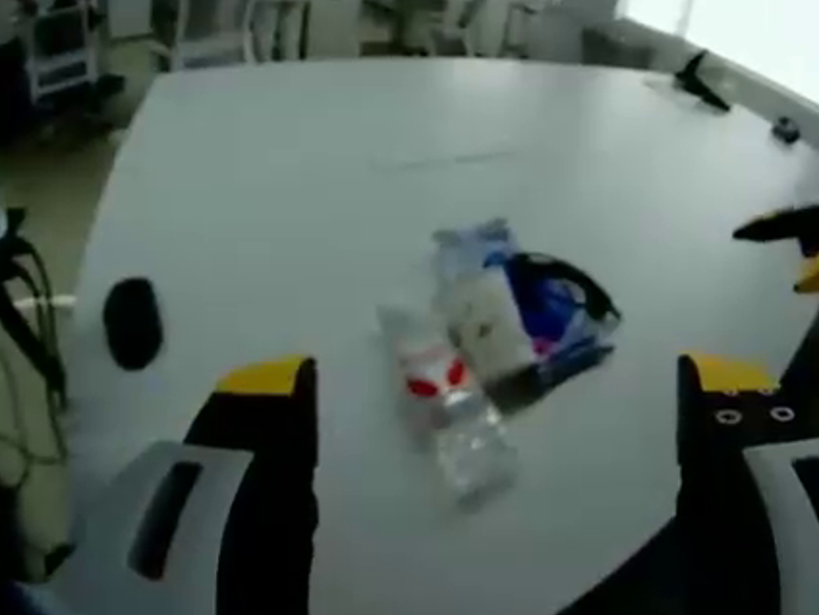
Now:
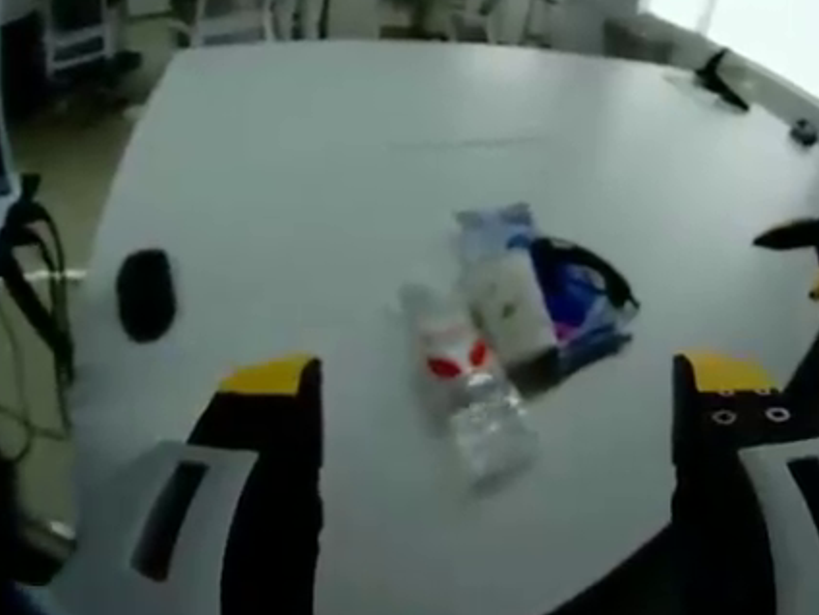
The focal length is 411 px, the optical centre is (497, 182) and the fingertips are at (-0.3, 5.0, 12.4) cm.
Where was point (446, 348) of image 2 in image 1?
[425, 368]
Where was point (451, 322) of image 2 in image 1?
[428, 343]
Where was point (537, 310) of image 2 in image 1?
[514, 328]
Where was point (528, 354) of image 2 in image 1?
[506, 372]
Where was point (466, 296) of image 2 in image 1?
[444, 317]
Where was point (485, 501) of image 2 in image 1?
[471, 517]
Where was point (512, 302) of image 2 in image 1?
[488, 322]
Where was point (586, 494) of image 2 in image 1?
[571, 506]
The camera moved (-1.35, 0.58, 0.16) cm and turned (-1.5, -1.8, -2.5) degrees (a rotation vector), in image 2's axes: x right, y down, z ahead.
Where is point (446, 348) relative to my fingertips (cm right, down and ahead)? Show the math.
Match in image 1: (425, 368)
Lens distortion: too large to triangulate
Depth ≈ 27.9 cm
Right of the camera ≈ -3.7 cm
Down from the camera ≈ 12.0 cm
From the fingertips = (right, down, depth) - fingertips = (-3.7, 12.0, 27.9) - (-0.3, 5.0, 12.4) = (-3.4, 7.0, 15.5) cm
Between the fingers? no
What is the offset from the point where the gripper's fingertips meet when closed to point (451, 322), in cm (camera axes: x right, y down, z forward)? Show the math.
Match in image 1: (428, 343)
Lens distortion: too large to triangulate
Depth ≈ 29.4 cm
Right of the camera ≈ -3.5 cm
Down from the camera ≈ 10.5 cm
From the fingertips = (right, down, depth) - fingertips = (-3.5, 10.5, 29.4) - (-0.3, 5.0, 12.4) = (-3.2, 5.5, 17.0) cm
Between the fingers? no
